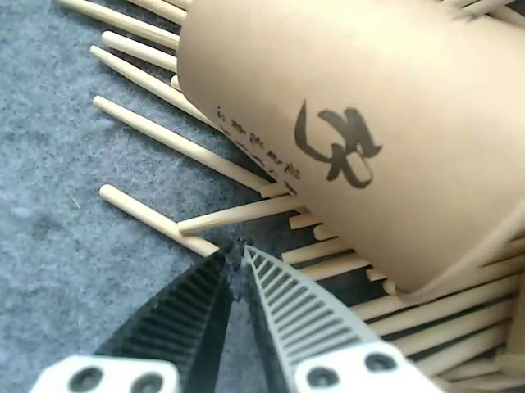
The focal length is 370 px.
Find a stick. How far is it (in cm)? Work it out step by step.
Location: (150, 128)
Edge pixels: (94, 100), (262, 186)
Size in the image = sqrt((262 - 94)**2 + (186 - 100)**2) = 189 px
Physical size ~ 7.3 cm
Depth = focal length * physical size / size in the image = 370 * 7.3 / 189 = 14.3 cm
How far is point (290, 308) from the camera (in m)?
0.092
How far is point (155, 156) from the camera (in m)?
0.142
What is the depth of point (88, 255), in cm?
13.6
